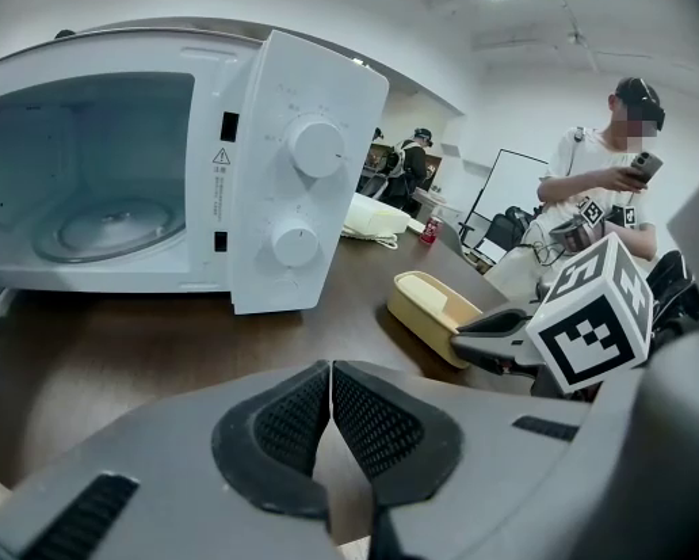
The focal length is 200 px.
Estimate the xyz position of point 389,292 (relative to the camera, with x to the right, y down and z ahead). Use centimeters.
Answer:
(7.0, 2.2, 35.7)

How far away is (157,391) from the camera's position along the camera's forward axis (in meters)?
0.115

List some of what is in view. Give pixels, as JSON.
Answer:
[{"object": "white microwave", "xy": [165, 172]}]

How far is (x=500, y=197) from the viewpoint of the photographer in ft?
7.135

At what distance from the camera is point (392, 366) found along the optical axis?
231mm

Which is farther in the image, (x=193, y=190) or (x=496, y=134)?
(x=496, y=134)

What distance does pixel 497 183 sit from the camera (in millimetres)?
2178

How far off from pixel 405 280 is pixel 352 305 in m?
0.091

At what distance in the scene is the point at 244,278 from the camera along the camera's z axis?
0.567ft

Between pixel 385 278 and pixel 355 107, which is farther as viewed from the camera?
pixel 385 278

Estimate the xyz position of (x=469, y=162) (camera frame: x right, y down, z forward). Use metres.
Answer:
(1.838, -1.715, 2.571)

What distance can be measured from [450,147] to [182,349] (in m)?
3.796

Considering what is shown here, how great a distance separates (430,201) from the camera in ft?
8.778

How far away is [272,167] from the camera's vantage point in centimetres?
12.4

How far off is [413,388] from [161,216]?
1.185ft

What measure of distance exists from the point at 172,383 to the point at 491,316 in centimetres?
33.1

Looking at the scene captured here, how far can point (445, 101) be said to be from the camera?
2122mm

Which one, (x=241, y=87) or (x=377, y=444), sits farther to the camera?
(x=241, y=87)
